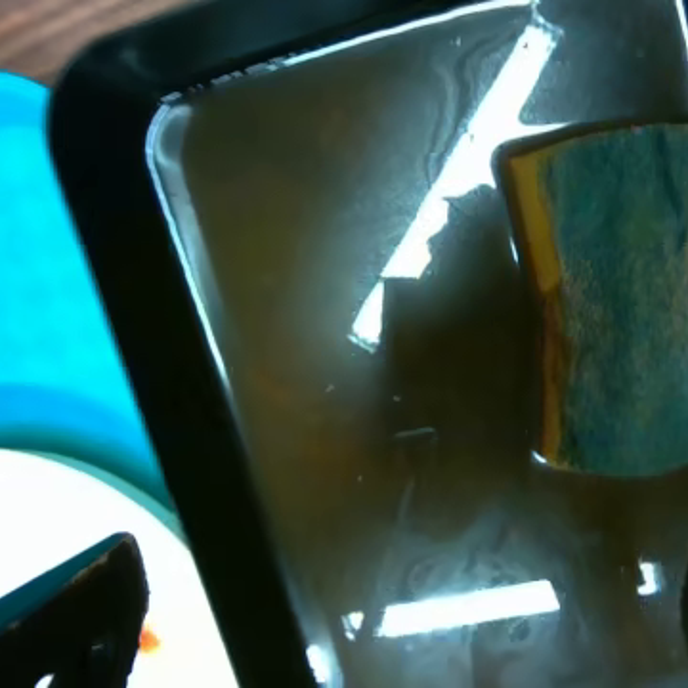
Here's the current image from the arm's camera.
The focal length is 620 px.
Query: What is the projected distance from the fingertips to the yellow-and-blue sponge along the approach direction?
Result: 8.6 centimeters
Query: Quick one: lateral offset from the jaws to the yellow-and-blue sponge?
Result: right: 5.8 centimeters
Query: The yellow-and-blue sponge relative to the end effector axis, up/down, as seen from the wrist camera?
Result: up: 1.3 centimeters
